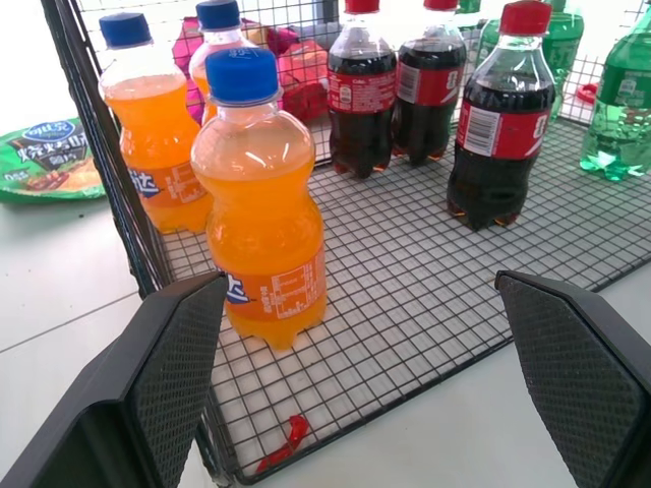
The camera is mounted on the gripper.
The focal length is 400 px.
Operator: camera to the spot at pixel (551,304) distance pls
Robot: 3 inches
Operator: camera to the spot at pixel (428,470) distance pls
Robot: 7 inches
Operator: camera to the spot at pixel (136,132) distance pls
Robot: 11 inches
